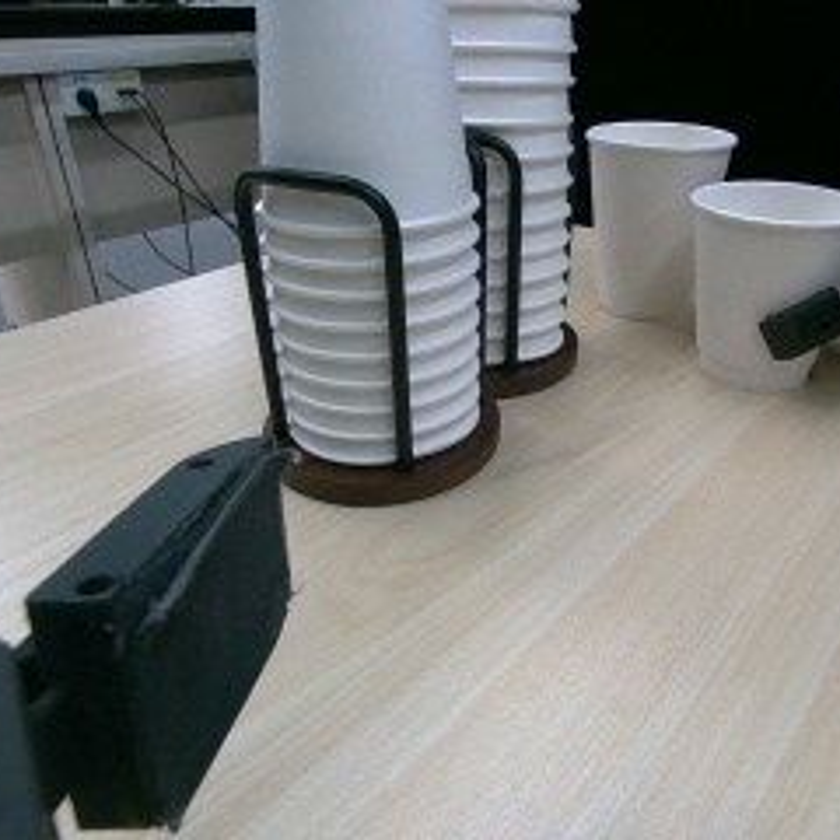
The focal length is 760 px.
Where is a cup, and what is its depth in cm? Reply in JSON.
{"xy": [656, 159], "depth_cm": 41.0}
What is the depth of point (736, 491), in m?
0.316
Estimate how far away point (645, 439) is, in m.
0.352
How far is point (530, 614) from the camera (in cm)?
25.4
